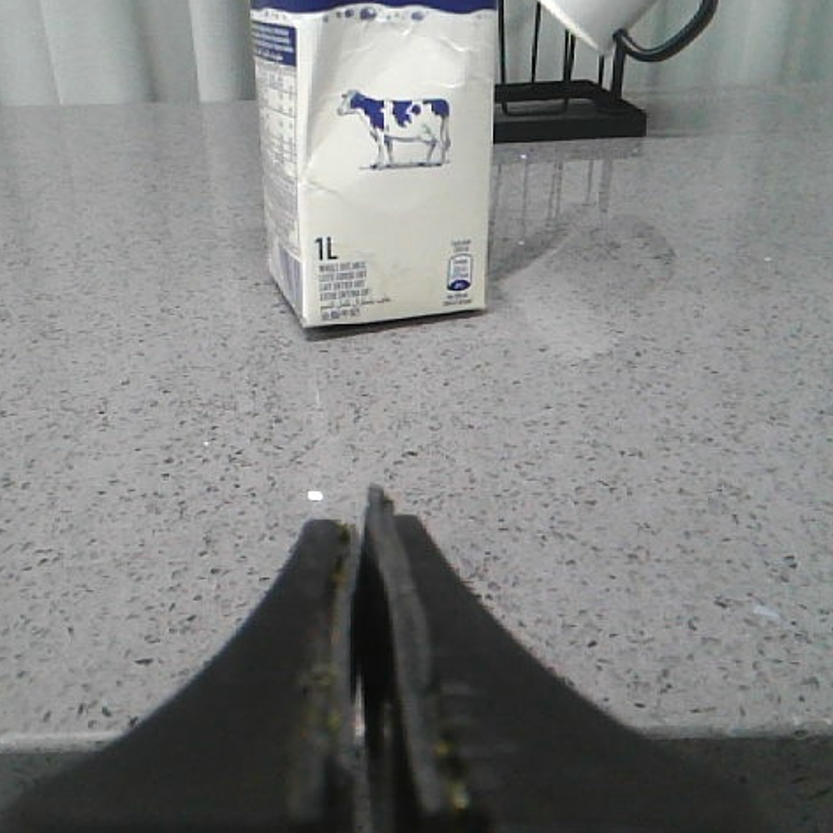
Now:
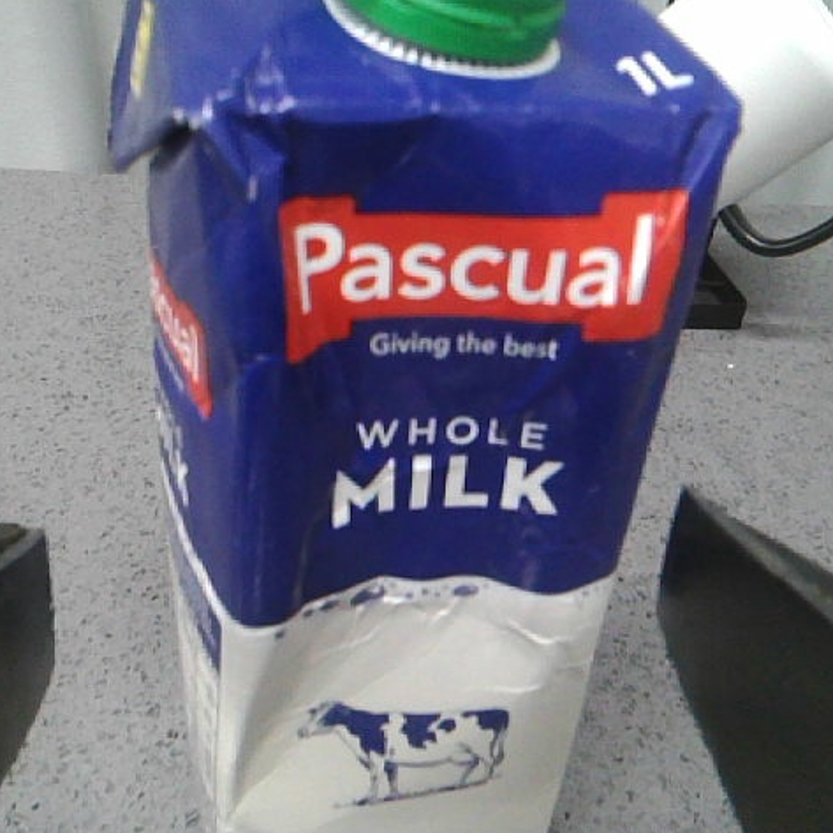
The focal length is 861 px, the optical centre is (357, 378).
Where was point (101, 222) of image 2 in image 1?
[156, 122]
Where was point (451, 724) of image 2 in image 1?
[418, 109]
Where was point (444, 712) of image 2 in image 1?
[413, 100]
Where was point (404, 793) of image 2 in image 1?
[396, 163]
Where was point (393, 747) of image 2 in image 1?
[388, 125]
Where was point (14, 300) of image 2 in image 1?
[103, 155]
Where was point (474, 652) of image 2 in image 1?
[425, 58]
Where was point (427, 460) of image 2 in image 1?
out of view
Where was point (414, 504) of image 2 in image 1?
out of view
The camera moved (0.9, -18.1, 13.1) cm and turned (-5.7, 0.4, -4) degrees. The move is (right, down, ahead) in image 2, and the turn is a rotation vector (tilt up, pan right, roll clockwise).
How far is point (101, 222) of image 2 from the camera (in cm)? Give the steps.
Match in image 1: (156, 122)
Lens distortion: small
With the camera's turn undone = (156, 122) rotated by (5.7, -0.4, 4) degrees = (164, 11)
Disparity in y = 11 - 222 = -211 px
Pixels from centre = 11 - 378 = -367 px
Depth = (focal length * move down - pixels from centre * move ahead) / disparity = (861 * (-18.1) - (-367) * 13.1) / (-211) = (-15584.1 - (-4807.7)) / (-211) = -10776.4 / (-211) = 51.1 cm
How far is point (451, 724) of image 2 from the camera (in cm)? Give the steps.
Match in image 1: (418, 109)
Lens distortion: small
With the camera's turn undone = (418, 109) rotated by (5.7, -0.4, 4) degrees = (436, 17)
Disparity in y = 17 - 724 = -707 px
Pixels from centre = 17 - 378 = -361 px
Depth = (focal length * move down - pixels from centre * move ahead) / disparity = (861 * (-18.1) - (-361) * 13.1) / (-707) = (-15584.1 - (-4729.1)) / (-707) = -10855 / (-707) = 15.4 cm
